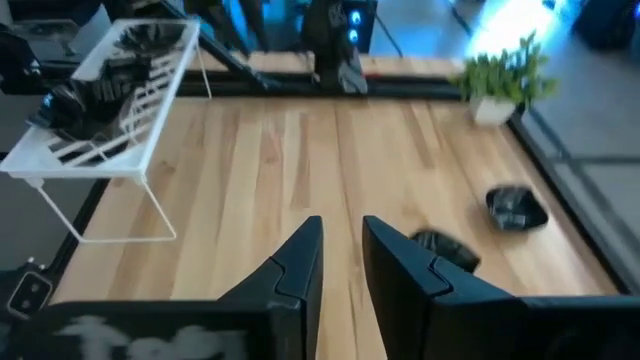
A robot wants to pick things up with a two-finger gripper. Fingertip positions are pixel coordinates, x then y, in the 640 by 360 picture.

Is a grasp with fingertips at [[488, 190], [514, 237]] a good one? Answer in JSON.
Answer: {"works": true}

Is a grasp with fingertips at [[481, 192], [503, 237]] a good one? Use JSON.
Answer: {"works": true}

